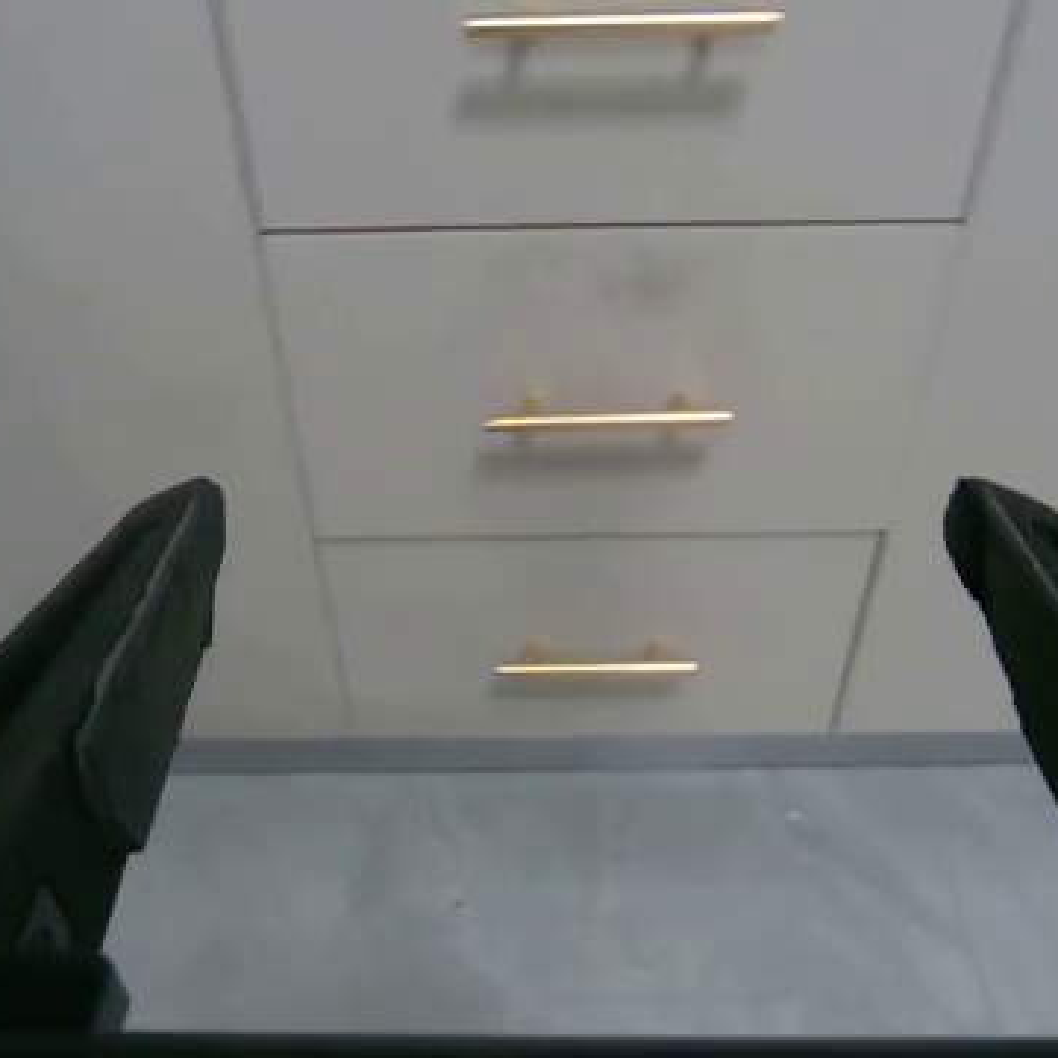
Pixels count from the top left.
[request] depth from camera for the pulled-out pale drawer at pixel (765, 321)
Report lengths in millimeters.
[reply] Around 572 mm.
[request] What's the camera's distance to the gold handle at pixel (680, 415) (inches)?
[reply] The depth is 23.4 in.
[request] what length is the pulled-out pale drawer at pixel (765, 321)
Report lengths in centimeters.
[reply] 39.0 cm or so.
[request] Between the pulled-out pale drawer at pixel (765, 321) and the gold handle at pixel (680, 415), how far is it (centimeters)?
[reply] Estimated: 7.4 cm.
